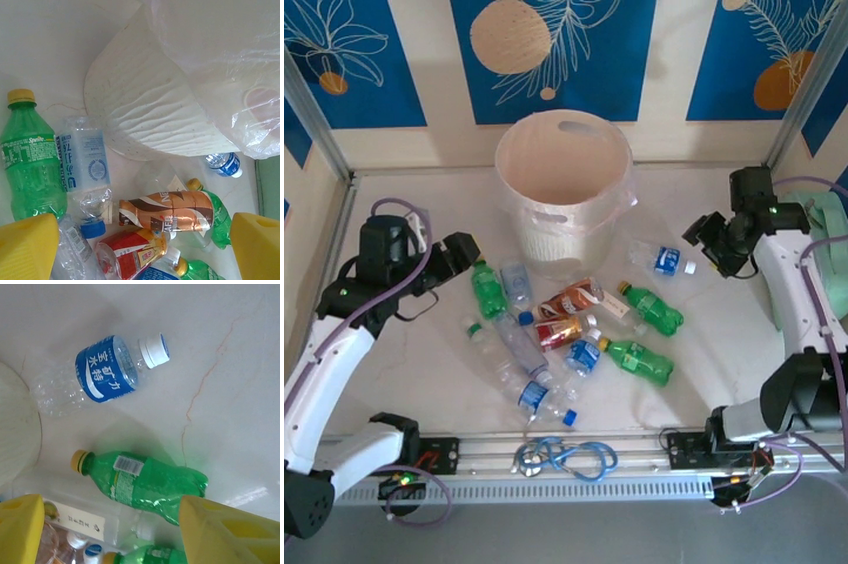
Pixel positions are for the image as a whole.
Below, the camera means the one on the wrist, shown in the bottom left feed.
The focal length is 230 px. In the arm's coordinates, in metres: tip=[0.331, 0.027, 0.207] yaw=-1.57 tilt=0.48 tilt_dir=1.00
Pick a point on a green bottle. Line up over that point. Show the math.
Green bottle: pixel (141, 479)
Spot straight below the gripper: (178, 420)
Error right in the image ≈ -0.027 m
Error up in the image ≈ -0.055 m
Image right, in the arm's axes = (cos(yaw), sin(yaw)) = (cos(-1.57), sin(-1.57)) = (0.001, -1.000)
Image up, in the arm's axes = (-sin(yaw), cos(yaw)) = (1.000, 0.001)
Move = error right · image right + error up · image up = -0.027 · (0.001, -1.000) + (-0.055) · (1.000, 0.001) = (-0.055, 0.027) m
New position = tip + move = (0.331, 0.027) + (-0.055, 0.027) = (0.276, 0.054) m
Distance to move = √((-0.055)² + 0.027²) = 0.061 m
Lined up before the move (within 0.02 m)? 0.061 ≥ 0.02, so no
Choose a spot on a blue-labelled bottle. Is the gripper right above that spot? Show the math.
Blue-labelled bottle: pixel (97, 375)
Spot straight below the gripper: (178, 420)
Error right in the image ≈ -0.072 m
Error up in the image ≈ 0.052 m
Image right, in the arm's axes = (cos(yaw), sin(yaw)) = (cos(-1.57), sin(-1.57)) = (0.001, -1.000)
Image up, in the arm's axes = (-sin(yaw), cos(yaw)) = (1.000, 0.001)
Move = error right · image right + error up · image up = -0.072 · (0.001, -1.000) + 0.052 · (1.000, 0.001) = (0.052, 0.072) m
New position = tip + move = (0.331, 0.027) + (0.052, 0.072) = (0.383, 0.099) m
Distance to move = √(0.052² + 0.072²) = 0.089 m
Lined up (within 0.02 m)? 0.089 ≥ 0.02, so no
